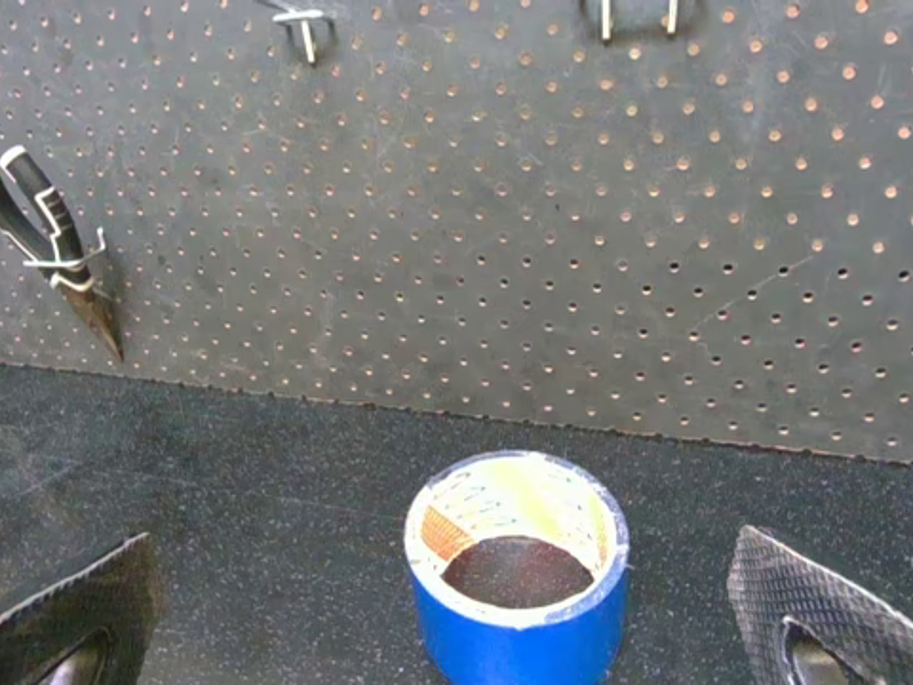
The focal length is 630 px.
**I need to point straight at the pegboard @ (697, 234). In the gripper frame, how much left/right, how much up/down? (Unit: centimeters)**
12.3 right and 2.5 down

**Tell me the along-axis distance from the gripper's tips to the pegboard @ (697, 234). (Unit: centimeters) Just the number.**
23.4

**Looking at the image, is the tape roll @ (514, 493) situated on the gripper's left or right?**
right

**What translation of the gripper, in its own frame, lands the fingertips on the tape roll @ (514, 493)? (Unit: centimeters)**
2.9 right, 12.5 down and 15.3 forward

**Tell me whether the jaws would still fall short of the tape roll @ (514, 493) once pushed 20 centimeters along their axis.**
No.

